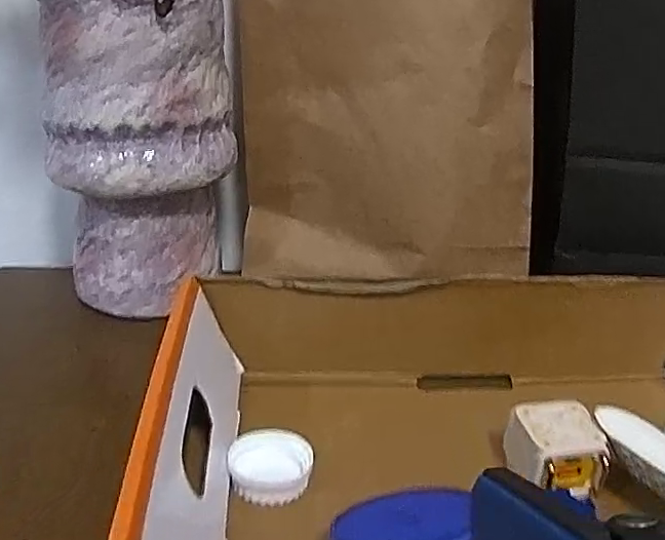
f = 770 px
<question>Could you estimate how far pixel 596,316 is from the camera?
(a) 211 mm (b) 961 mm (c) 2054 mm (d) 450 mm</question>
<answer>(d) 450 mm</answer>
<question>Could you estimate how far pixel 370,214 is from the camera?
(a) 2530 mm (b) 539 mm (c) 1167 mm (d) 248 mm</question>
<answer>(b) 539 mm</answer>
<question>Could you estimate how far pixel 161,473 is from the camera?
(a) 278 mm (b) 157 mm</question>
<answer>(a) 278 mm</answer>
